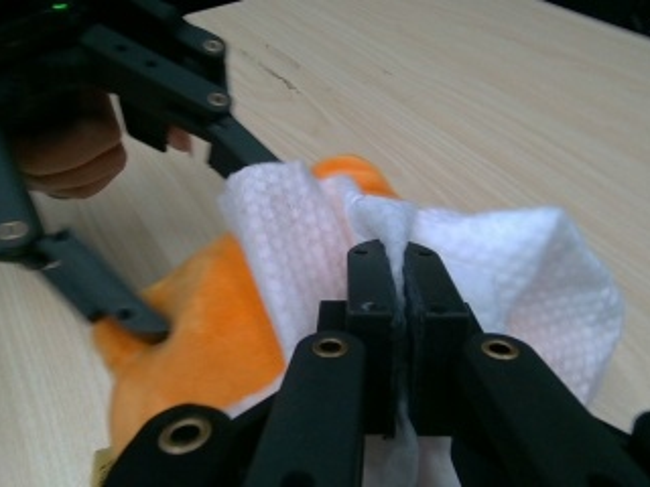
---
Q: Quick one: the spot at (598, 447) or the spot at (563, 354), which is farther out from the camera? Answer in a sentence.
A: It would be the spot at (563, 354).
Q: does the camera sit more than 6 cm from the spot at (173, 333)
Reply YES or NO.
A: YES
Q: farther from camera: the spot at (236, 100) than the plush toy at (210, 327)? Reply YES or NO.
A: YES
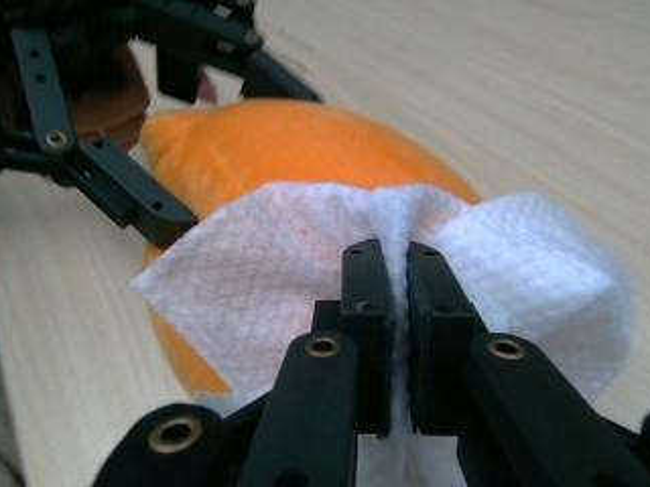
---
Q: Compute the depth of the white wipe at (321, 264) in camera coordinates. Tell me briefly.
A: About 10.7 cm from the camera.
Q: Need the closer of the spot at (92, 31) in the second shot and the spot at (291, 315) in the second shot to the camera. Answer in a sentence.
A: Pretty sure it's the spot at (291, 315) in the second shot.
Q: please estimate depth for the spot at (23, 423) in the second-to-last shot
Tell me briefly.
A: Roughly 18.6 cm from the viewpoint.
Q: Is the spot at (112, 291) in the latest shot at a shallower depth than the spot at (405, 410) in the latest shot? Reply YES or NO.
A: NO
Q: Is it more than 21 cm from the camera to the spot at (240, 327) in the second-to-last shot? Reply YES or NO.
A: NO
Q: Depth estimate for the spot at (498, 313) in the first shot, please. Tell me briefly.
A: 10.2 cm, roughly.
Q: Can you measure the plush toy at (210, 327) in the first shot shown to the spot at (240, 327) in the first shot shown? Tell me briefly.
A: ~0.7 cm
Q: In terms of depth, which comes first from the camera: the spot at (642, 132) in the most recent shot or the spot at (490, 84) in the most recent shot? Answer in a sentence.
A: It looks like the spot at (642, 132) in the most recent shot is nearer.
